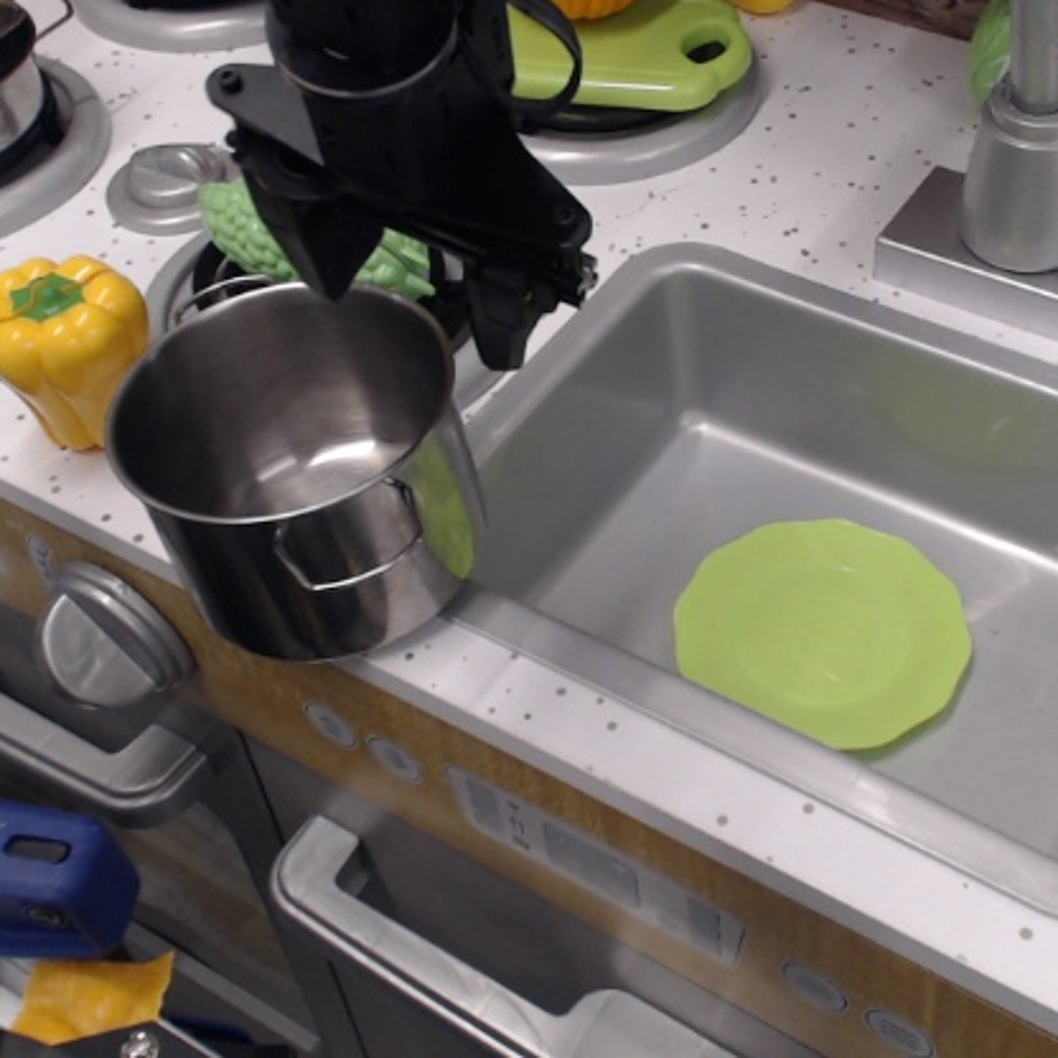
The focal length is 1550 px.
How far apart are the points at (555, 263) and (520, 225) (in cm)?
1.9
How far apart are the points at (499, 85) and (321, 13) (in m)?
0.066
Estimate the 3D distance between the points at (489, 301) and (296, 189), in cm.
5.6
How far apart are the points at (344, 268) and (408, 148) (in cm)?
9.1
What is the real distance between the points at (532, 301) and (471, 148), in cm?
4.0
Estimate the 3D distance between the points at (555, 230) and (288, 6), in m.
0.076
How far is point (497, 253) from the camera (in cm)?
36.9
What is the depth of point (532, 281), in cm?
37.3
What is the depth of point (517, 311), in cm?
37.5
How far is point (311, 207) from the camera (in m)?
0.391
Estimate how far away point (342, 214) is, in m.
0.408
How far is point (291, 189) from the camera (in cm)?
38.0
